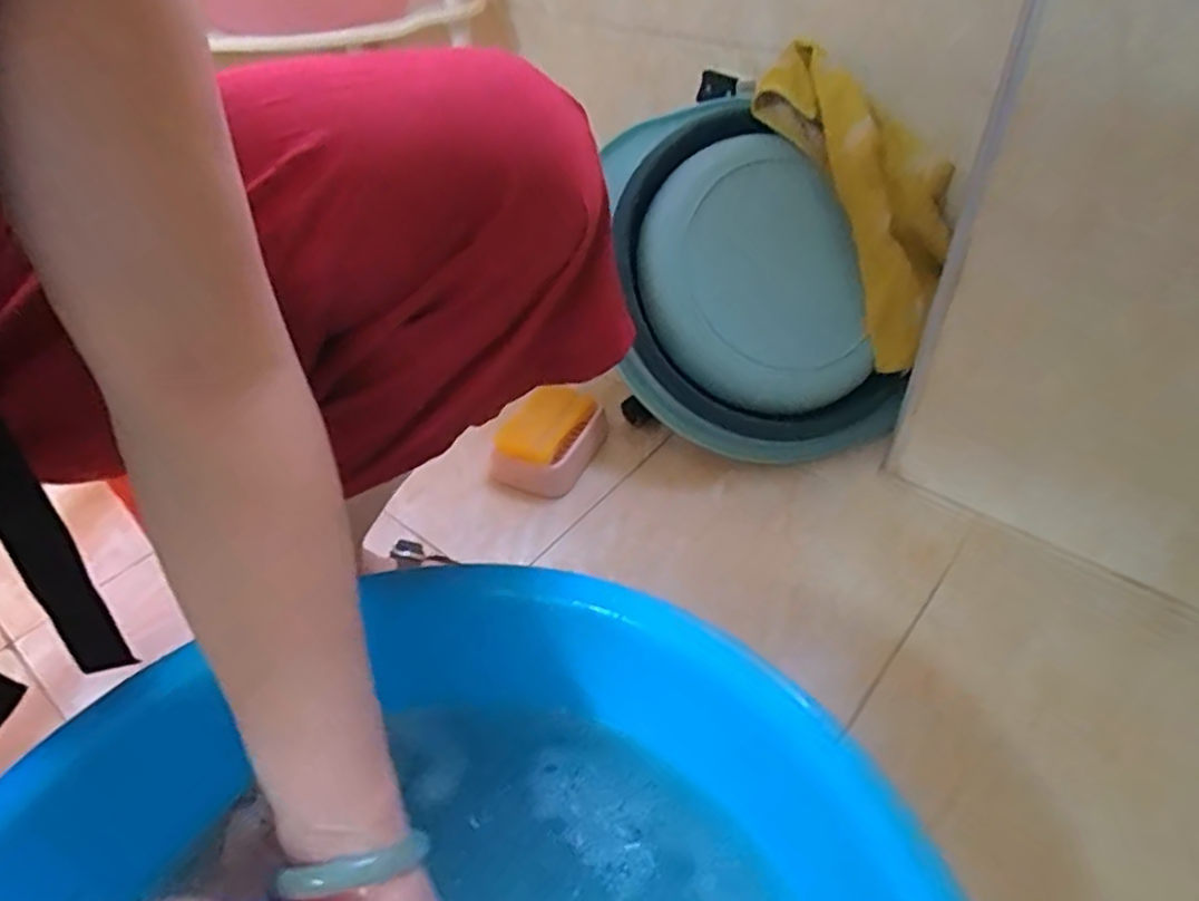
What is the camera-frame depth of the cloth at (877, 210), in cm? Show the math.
Edge pixels: (771, 64), (914, 361)
True size across the view ≈ 32.6 cm
Size in pixels = √((914 − 771)² + (361 − 64)²) = 330 px
Focal length ≈ 750 px
Depth = focal length × true size / size in pixels = 750 × 32.6 / 330 = 74.1 cm
